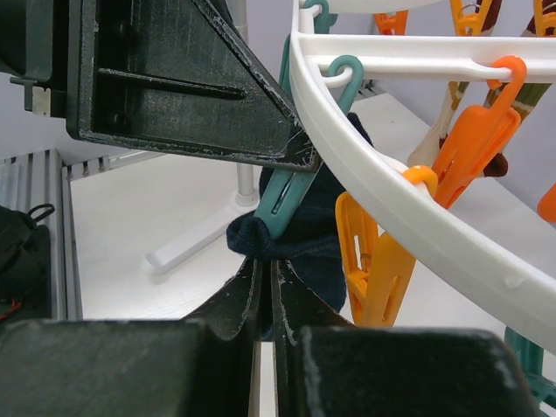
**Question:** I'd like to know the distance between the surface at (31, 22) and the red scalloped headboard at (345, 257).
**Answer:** no red scalloped headboard in view

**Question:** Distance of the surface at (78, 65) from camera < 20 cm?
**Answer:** yes

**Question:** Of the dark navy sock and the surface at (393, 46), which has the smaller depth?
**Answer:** the surface at (393, 46)

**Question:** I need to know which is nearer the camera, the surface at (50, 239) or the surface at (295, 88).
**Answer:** the surface at (295, 88)

